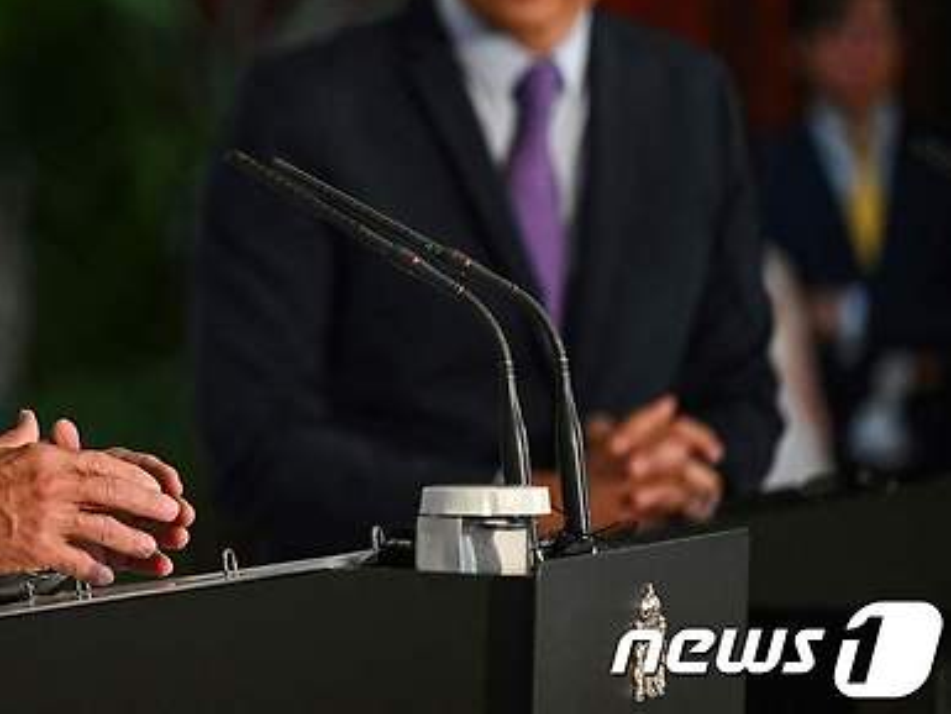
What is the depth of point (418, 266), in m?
8.45
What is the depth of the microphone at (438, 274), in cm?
844.9
